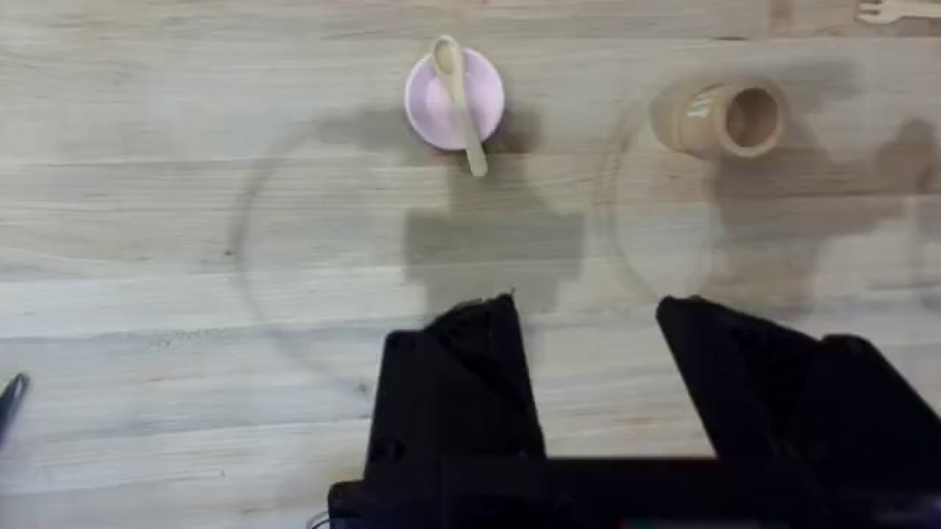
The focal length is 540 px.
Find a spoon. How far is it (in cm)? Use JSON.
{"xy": [446, 50], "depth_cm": 41.2}
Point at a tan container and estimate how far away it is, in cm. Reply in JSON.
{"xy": [716, 119], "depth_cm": 40.4}
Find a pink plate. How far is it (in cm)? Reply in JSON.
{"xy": [430, 112], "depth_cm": 43.0}
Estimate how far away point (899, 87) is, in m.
0.472
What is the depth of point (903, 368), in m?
0.527
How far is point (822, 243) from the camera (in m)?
0.493
